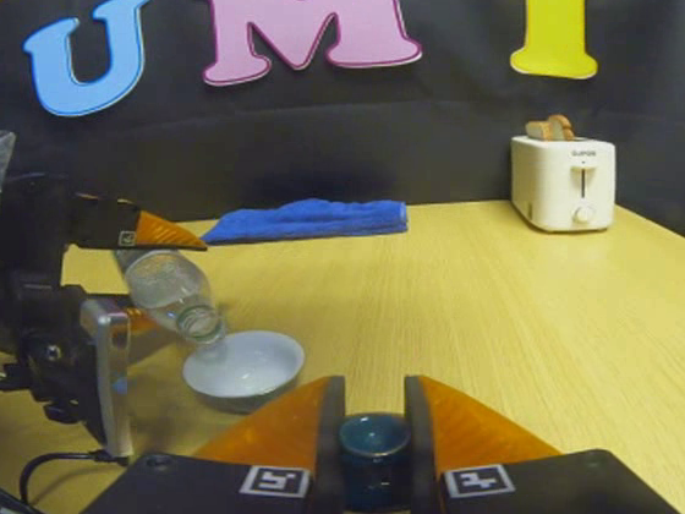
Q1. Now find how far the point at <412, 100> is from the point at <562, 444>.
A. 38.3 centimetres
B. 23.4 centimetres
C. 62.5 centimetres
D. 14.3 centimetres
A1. C

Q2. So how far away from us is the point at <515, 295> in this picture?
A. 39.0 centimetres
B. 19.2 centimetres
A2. A

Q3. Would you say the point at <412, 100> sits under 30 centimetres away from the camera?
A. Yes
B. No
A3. B

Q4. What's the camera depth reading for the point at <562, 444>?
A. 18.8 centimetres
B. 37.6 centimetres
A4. A

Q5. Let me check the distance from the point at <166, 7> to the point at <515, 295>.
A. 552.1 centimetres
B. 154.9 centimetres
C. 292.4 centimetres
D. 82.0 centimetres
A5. D

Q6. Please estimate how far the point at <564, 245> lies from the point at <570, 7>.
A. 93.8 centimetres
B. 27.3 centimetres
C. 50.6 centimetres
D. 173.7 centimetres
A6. C

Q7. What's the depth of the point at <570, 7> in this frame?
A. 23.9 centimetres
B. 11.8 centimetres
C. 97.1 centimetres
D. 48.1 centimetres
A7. D

